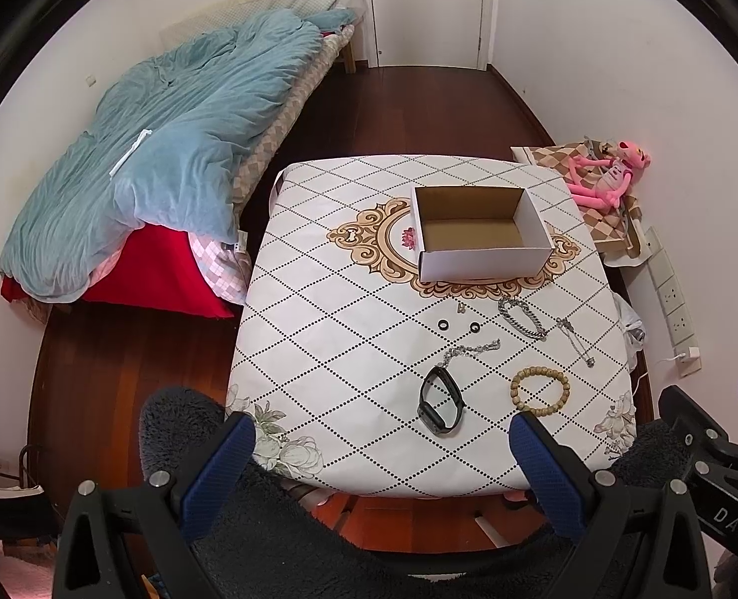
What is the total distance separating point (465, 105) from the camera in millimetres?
1504

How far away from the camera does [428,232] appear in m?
0.457

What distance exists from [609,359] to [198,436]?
0.543m

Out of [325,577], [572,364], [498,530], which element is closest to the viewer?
[325,577]

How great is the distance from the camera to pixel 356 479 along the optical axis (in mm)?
303

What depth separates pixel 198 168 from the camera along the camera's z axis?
17.74 inches

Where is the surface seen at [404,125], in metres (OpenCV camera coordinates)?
(0.174, -0.914, 1.403)

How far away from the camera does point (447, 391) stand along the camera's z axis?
13.51 inches

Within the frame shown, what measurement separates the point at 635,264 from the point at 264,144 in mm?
1102

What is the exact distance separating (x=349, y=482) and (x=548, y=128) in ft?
5.578

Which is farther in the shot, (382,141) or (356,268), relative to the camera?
(382,141)

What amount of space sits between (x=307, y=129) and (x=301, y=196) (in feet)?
3.984

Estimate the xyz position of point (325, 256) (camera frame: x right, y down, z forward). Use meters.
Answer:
(-0.065, -0.065, 0.456)

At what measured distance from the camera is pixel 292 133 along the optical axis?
1.455 metres

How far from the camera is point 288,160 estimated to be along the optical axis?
1326mm

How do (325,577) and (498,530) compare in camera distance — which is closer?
(325,577)

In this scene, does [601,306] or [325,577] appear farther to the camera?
[601,306]

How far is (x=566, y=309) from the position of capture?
376 millimetres

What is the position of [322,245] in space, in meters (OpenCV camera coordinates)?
(-0.072, -0.085, 0.469)

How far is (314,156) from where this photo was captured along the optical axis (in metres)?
1.320

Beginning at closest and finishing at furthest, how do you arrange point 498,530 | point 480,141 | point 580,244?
point 580,244, point 498,530, point 480,141

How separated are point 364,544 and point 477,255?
0.722 metres

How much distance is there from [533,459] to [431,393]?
0.270 m
